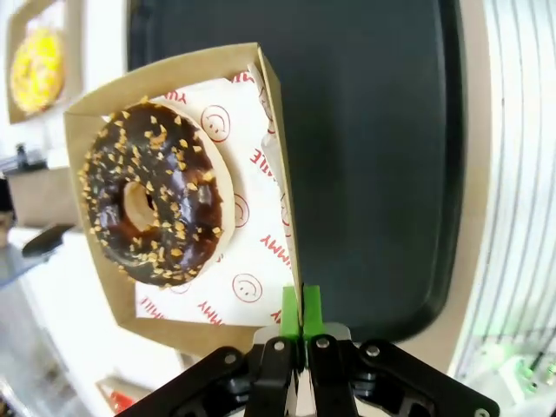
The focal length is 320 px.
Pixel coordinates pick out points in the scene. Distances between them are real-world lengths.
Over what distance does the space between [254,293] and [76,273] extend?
0.301 meters

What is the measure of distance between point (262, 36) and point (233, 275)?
0.596 ft

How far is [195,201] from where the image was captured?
0.121m

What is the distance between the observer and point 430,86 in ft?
0.665

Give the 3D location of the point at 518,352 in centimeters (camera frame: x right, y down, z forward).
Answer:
(39.8, 23.0, 37.4)

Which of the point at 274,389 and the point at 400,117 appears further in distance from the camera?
the point at 400,117

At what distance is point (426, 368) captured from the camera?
8.5 centimetres

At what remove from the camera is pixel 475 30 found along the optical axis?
17.6 cm

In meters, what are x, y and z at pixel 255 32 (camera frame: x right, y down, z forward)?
(-0.017, -0.142, 0.219)

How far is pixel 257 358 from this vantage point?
0.102 meters

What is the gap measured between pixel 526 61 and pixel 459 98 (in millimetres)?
218

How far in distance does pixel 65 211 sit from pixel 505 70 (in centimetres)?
57.0

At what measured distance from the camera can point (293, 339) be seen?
0.109 m

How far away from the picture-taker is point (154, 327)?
177 mm

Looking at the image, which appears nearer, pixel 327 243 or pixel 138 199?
pixel 138 199

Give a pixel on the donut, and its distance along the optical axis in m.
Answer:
(155, 192), 0.124 m

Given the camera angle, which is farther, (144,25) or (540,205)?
(540,205)

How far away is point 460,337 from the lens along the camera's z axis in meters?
0.257
